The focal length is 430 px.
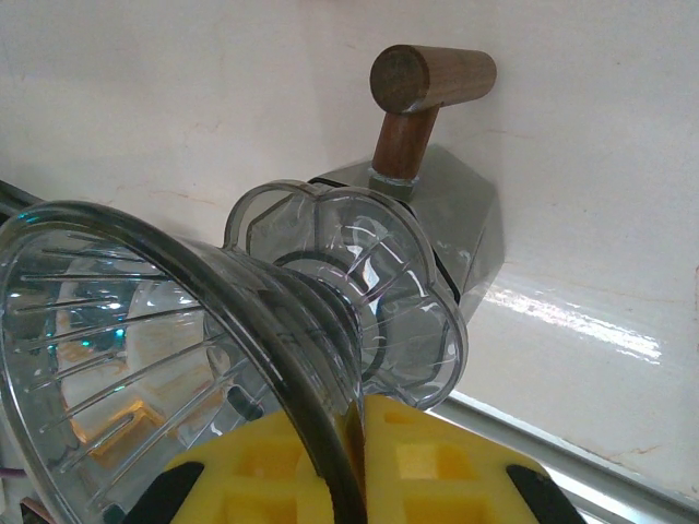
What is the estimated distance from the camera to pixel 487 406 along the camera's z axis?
0.248 metres

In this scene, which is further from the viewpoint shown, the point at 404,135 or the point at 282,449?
the point at 404,135

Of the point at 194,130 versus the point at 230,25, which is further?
the point at 194,130

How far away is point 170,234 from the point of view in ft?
1.036

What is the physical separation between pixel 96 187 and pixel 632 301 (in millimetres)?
367

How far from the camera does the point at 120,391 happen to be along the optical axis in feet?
0.404

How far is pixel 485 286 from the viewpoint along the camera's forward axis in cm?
22.6

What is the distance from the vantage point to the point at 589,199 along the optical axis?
192 mm

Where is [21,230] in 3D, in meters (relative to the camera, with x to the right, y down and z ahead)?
(-0.063, -0.006, 0.082)

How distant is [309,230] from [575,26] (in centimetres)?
14.2

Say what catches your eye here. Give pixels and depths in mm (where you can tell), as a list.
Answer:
- wooden handle (419, 93): 121 mm
- clear grey ribbed dripper (218, 328)
- grey server (464, 224)

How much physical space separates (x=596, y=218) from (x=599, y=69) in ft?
0.208

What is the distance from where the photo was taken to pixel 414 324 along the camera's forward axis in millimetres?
134

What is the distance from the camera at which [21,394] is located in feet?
0.363

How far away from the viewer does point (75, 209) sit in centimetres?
7.1

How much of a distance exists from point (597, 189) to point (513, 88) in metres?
0.059

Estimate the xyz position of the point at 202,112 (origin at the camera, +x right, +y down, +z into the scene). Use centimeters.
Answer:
(-9.1, -9.4, 26.9)

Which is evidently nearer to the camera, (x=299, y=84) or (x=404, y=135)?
(x=404, y=135)
